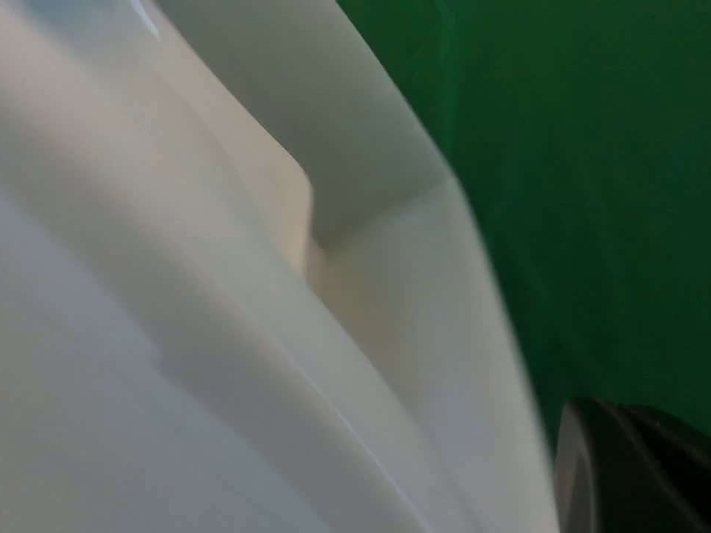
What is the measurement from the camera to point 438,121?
0.63m

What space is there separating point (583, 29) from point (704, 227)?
0.22 meters

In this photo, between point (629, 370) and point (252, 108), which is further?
point (629, 370)

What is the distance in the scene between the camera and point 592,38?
0.57 m

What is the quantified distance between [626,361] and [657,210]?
0.559 feet

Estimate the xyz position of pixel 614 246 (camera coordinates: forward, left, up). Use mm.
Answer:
(651, -253, 19)

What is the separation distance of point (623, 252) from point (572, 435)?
59.4 cm

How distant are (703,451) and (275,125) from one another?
1.723ft

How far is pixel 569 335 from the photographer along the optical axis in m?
0.70

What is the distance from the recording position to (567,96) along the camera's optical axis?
0.59 meters

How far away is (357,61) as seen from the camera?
1.830 feet

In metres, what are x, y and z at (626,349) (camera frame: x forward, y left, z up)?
(0.696, -0.284, -0.087)

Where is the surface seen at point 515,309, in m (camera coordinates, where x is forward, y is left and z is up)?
(0.697, -0.167, -0.045)

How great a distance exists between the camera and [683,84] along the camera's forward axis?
0.58 metres

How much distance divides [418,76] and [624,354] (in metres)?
0.36

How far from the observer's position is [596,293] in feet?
2.22

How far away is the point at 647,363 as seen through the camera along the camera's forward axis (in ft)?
2.29

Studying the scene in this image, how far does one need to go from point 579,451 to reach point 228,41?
1.675ft

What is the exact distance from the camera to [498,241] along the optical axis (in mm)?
671
